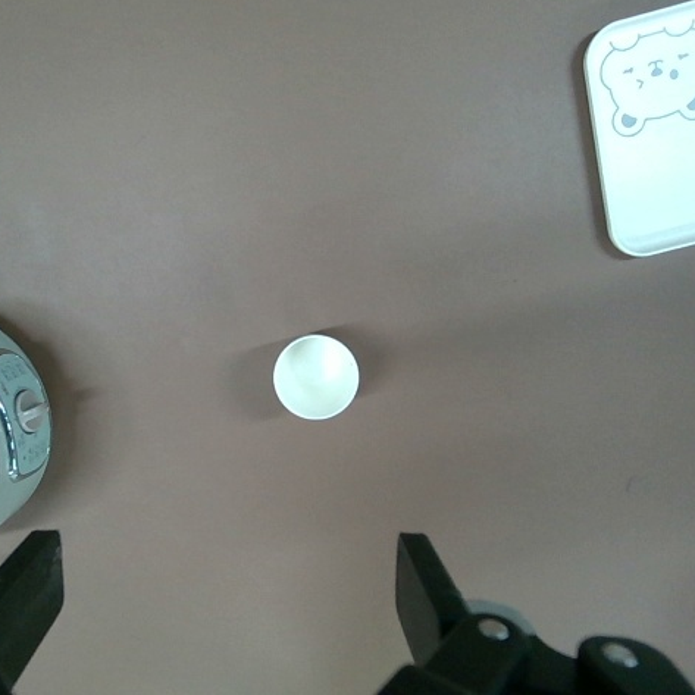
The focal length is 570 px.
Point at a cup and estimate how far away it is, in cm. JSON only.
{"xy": [316, 371], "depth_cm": 52.3}
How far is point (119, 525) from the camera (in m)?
0.630
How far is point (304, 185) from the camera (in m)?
0.566
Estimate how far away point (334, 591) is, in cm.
63.6
